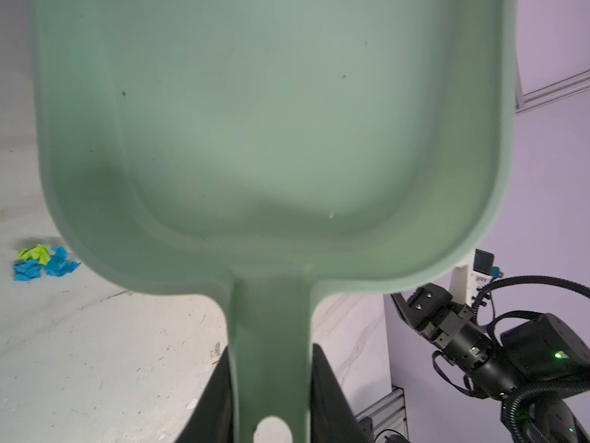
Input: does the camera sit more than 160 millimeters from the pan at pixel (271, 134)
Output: No.
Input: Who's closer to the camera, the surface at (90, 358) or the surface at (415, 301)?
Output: The surface at (90, 358).
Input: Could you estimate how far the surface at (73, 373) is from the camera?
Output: 253 millimeters.
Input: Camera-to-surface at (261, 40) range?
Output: 88 millimeters.
